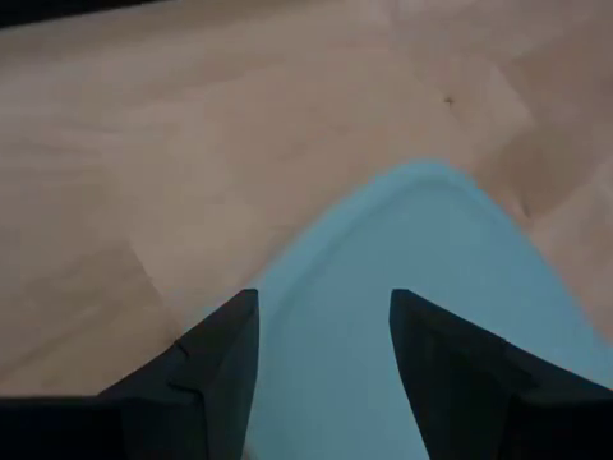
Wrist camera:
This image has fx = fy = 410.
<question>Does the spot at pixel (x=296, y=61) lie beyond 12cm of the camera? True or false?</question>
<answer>True.</answer>
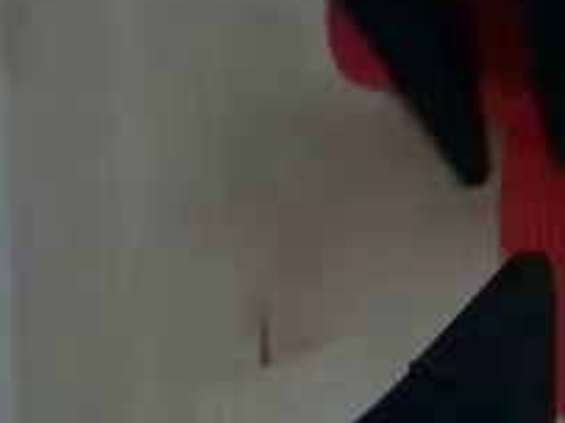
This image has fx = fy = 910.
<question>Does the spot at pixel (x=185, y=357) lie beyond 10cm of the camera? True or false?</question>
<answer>True.</answer>
